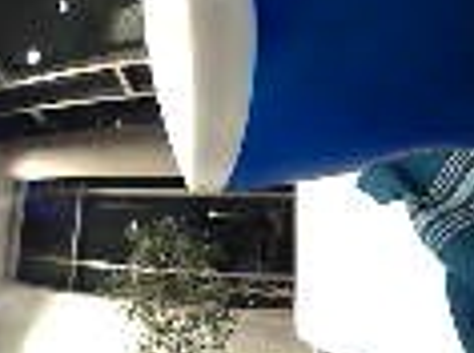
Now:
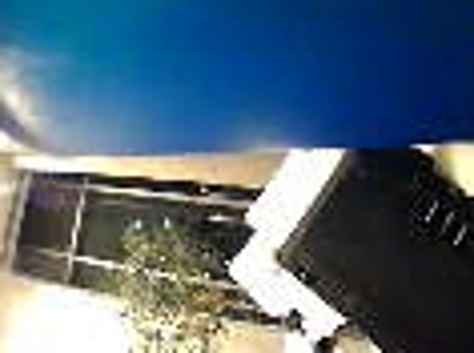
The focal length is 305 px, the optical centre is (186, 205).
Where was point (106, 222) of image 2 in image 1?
[104, 225]
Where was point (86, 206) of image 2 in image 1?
[83, 211]
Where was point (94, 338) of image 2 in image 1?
[103, 338]
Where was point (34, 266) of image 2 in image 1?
[36, 274]
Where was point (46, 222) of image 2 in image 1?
[44, 230]
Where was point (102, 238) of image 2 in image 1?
[101, 241]
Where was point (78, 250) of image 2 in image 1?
[79, 255]
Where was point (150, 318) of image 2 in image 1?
[159, 312]
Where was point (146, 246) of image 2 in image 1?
[149, 243]
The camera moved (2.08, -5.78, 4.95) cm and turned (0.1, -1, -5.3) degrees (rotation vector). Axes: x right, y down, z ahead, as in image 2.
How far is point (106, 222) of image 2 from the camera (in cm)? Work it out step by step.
Same point in image 1: (104, 225)
Lens distortion: small
With the camera's turn undone = (104, 225) rotated by (-0.1, 1, 5.3) degrees = (108, 218)
Disparity in y = 218 - 222 = -4 px, too small to triangulate
Depth by eye ~ 342.1 cm
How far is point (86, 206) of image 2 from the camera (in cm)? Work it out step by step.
Same point in image 1: (83, 211)
Lens distortion: small
With the camera's turn undone = (83, 211) rotated by (-0.1, 1, 5.3) degrees = (89, 202)
Disparity in y = 202 - 206 = -4 px, too small to triangulate
Depth by eye ~ 352.9 cm
